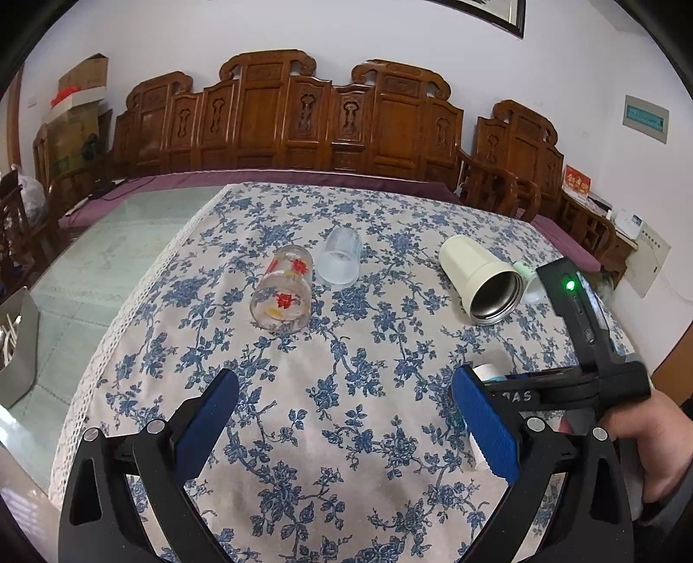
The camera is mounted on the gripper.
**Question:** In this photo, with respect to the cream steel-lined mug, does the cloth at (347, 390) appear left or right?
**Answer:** left

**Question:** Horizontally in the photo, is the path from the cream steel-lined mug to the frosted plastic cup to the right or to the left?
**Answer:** left

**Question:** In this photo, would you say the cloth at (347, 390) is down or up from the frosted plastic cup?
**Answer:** down

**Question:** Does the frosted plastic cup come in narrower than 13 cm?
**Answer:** yes

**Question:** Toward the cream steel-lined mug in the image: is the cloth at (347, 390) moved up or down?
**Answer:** up

